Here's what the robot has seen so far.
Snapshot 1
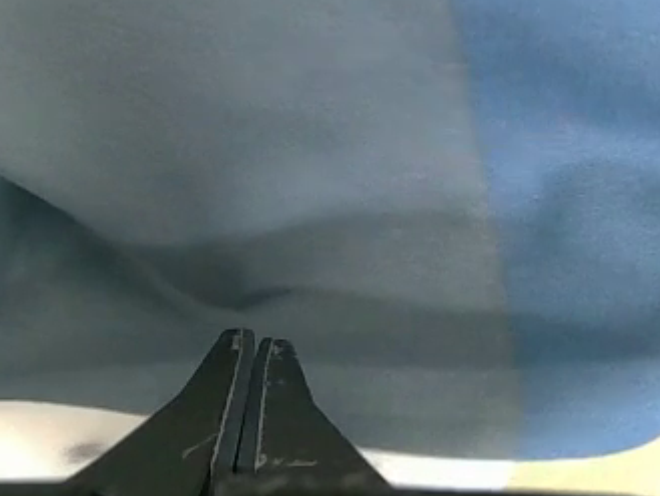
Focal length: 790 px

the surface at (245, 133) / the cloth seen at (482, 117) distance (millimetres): 54
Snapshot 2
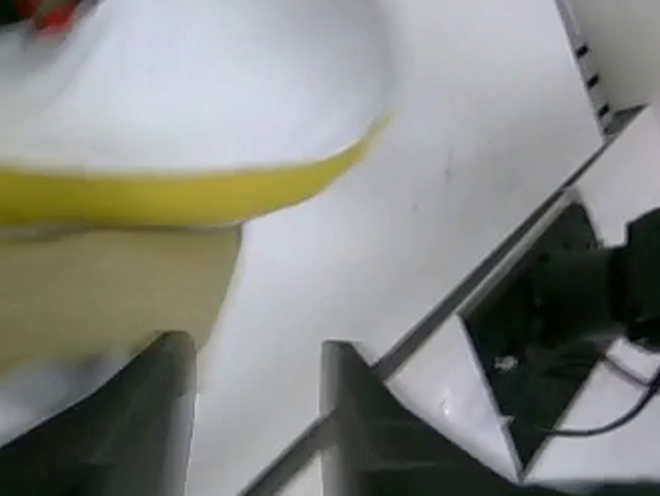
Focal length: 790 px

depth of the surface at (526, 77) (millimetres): 623
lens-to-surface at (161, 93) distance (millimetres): 225
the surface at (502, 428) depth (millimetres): 514
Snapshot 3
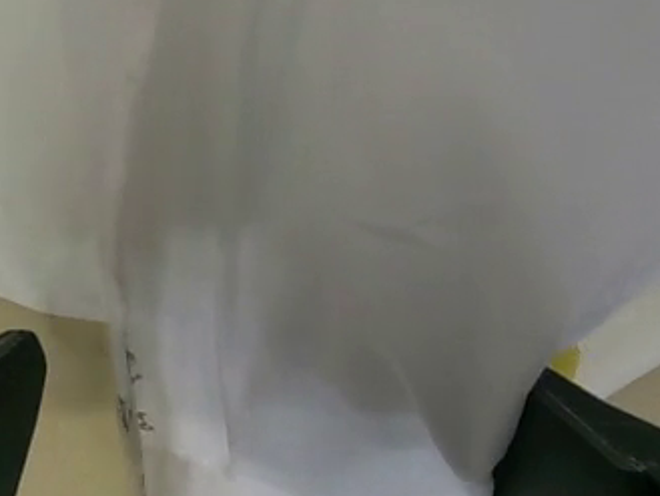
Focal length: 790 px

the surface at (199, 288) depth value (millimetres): 175
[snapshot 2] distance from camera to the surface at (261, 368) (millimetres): 388
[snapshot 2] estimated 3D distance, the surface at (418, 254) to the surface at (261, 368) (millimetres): 147
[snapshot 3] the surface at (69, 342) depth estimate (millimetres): 184
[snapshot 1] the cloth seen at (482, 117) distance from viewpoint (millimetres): 181
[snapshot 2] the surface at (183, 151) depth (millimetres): 235
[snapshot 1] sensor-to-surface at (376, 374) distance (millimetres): 195
